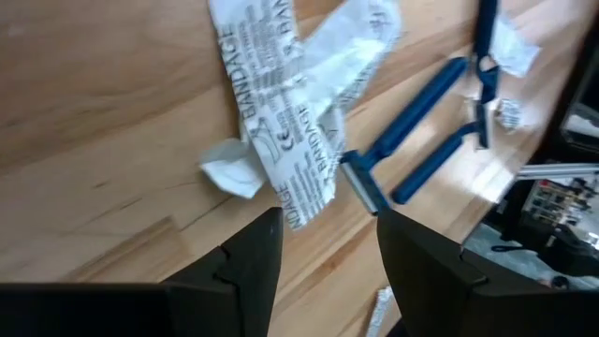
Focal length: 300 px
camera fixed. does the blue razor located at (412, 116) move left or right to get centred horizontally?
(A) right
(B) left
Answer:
B
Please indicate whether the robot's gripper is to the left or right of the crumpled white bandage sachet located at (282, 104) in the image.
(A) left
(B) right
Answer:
B
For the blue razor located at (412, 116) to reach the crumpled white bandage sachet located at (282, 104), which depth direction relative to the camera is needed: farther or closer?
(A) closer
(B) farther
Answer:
A
